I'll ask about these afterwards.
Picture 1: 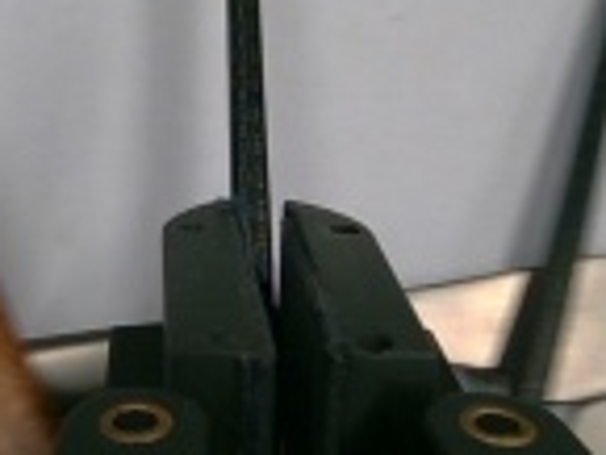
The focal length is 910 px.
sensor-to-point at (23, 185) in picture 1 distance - 139 mm
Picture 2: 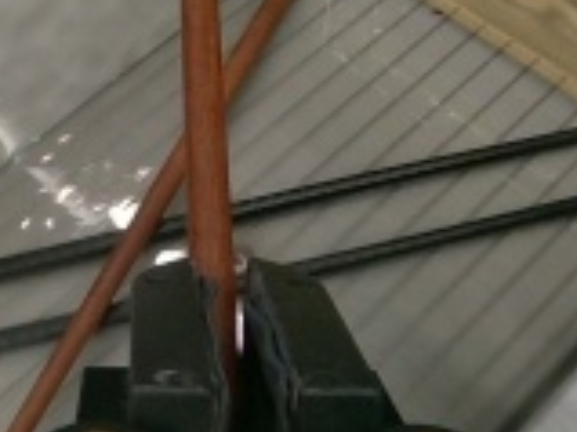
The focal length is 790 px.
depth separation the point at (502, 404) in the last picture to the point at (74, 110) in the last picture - 36 mm
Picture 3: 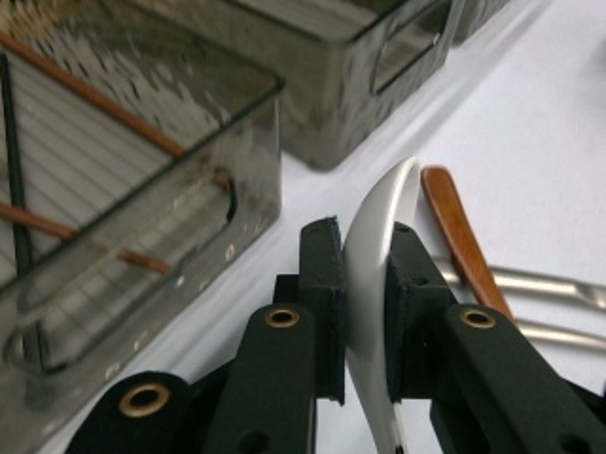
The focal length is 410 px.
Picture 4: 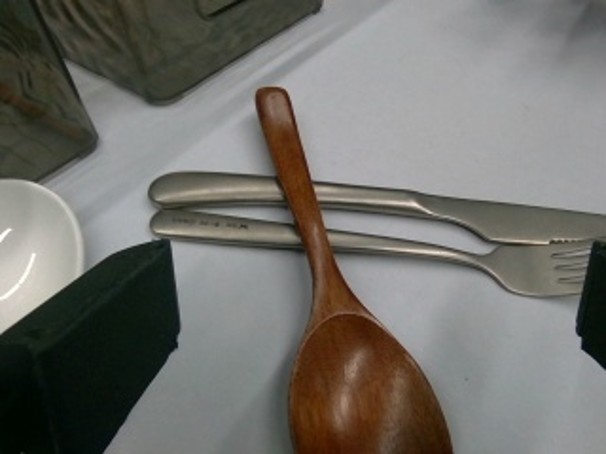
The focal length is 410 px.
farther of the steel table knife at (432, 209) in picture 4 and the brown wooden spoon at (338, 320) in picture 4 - the steel table knife
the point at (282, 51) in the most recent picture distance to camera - 248 mm
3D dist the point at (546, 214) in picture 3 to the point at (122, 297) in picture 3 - 215 mm
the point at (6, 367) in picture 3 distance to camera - 110 mm
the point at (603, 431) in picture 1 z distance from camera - 135 mm
